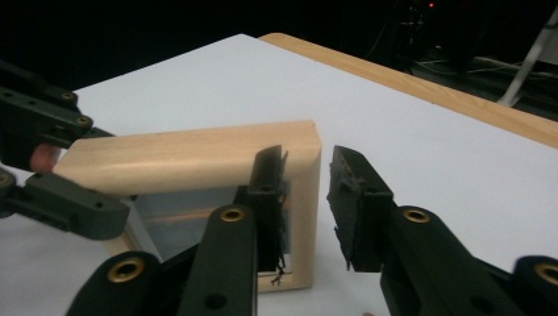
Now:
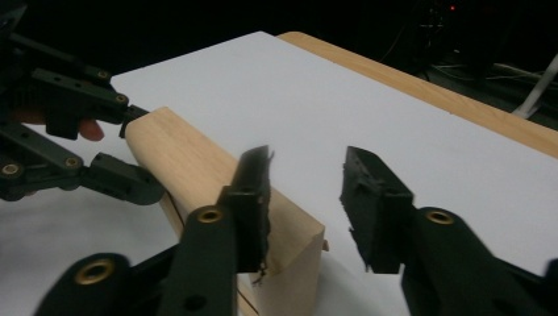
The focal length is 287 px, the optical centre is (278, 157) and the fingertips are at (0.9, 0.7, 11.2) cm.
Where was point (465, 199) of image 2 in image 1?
[453, 190]
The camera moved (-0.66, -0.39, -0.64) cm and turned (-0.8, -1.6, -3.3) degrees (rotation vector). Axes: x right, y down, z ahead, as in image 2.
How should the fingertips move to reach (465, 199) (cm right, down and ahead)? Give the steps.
Same point in image 1: (453, 190)
Lens distortion: small
Without the rotation = (453, 190) rotated by (0.8, 1.6, 3.3) degrees = (462, 197)
Disparity in x = 462 - 465 = -3 px, too small to triangulate
Depth by eye ≈ 26.8 cm
Right of the camera = (x - centre x) * depth / focal length = (465 - 278) * 26.8 / 287 = 17.5 cm
Down from the camera = (y - centre y) * depth / focal length = (199 - 157) * 26.8 / 287 = 3.9 cm
Offset = (right, down, depth) - fingertips = (17.5, 3.9, 26.8) - (0.9, 0.7, 11.2) = (16.6, 3.2, 15.6) cm
Between the fingers? no
